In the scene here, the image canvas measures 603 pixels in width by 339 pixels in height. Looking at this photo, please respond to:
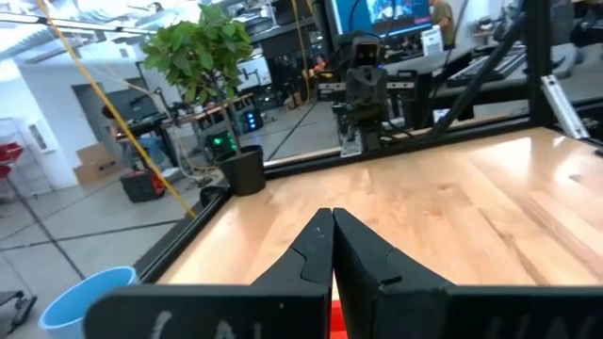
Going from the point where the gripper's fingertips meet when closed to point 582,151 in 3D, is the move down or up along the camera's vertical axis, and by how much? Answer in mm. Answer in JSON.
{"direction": "up", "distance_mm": 54}

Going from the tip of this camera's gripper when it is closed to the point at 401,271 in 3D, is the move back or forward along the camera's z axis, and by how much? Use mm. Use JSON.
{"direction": "back", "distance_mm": 47}

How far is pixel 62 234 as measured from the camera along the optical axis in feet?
11.928

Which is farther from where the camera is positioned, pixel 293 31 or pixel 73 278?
pixel 293 31

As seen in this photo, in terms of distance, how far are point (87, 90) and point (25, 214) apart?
7.530ft

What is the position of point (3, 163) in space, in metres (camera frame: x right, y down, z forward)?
(-4.756, -0.144, 4.779)

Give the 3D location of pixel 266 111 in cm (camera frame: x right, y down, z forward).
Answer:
(-68.3, -109.8, 550.9)

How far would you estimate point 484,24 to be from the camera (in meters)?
4.020

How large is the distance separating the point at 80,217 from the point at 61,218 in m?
0.474

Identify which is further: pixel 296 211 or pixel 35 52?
pixel 35 52

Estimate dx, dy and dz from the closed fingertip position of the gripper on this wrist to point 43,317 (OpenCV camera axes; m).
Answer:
(-0.237, 0.108, 0.154)

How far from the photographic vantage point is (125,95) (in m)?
4.070

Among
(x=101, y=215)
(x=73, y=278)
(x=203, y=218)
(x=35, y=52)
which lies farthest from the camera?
(x=35, y=52)

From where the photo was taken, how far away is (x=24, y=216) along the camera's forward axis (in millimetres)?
4589

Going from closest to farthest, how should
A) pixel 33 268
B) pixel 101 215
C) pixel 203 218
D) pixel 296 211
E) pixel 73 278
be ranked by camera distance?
1. pixel 296 211
2. pixel 203 218
3. pixel 73 278
4. pixel 33 268
5. pixel 101 215

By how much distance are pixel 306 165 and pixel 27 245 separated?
14.358 feet

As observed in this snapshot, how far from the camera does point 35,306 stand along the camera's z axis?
7.277ft

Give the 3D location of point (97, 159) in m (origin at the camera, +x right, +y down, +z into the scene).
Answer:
(-3.784, -0.236, 5.541)

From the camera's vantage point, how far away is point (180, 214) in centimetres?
321.9

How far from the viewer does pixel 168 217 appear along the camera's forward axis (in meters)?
3.217

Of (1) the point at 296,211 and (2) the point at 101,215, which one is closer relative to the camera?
(1) the point at 296,211

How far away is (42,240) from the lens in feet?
11.814

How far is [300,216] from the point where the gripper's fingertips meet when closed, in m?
0.453

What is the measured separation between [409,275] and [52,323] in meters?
0.336

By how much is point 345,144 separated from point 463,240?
19.18 inches

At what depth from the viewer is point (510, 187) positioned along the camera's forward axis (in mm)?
454

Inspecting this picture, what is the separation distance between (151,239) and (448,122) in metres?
2.828
